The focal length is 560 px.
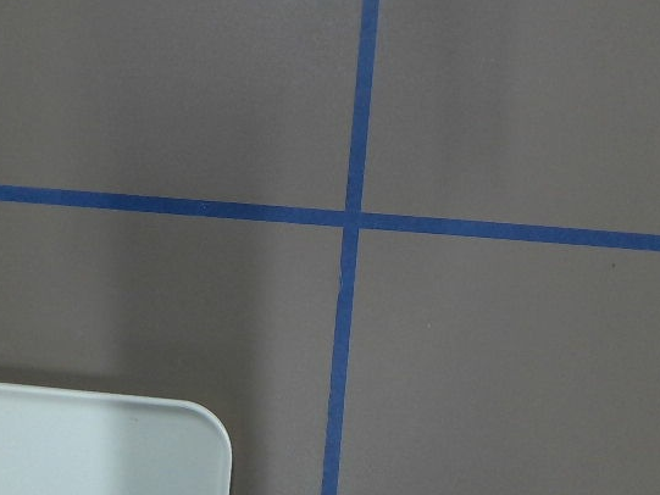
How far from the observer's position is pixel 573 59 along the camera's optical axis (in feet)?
1.148

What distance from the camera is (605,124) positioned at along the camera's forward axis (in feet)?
1.152

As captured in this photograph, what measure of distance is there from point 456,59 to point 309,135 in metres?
0.102

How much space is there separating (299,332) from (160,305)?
89 millimetres

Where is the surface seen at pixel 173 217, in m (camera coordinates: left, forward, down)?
(0.098, 0.351, -0.019)

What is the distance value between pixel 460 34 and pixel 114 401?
0.313 meters

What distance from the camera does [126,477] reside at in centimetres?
35.1

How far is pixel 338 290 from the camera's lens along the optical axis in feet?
1.158

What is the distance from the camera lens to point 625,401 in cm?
35.7

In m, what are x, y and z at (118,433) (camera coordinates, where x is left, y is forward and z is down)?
(0.134, 0.350, 0.118)

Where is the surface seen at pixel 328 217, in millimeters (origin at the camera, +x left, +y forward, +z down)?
(1, 351, -19)

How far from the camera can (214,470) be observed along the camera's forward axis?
352 millimetres

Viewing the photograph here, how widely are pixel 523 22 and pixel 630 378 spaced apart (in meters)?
0.231

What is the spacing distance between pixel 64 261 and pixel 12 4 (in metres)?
0.163

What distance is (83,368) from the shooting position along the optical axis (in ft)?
1.156

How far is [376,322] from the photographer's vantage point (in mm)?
354

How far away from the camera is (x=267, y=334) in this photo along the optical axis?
35.3cm

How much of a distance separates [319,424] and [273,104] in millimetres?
203
